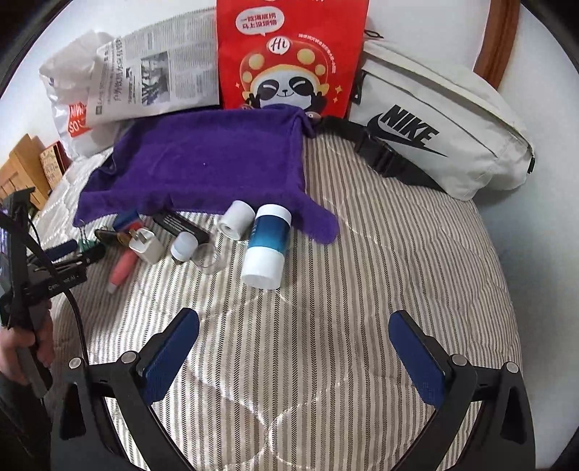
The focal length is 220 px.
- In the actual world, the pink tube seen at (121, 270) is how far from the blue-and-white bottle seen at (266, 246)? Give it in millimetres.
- Around 167mm.
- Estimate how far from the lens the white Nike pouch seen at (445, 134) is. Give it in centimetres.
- Close to 23.7cm.
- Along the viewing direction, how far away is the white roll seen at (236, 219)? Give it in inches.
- About 8.4in.
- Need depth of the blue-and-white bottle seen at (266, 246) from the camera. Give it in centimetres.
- It's roughly 19.1cm from the lens.
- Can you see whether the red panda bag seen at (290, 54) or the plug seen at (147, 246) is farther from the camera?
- Probably the red panda bag.
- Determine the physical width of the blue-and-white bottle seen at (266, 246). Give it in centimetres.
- I'd estimate 3.4cm.
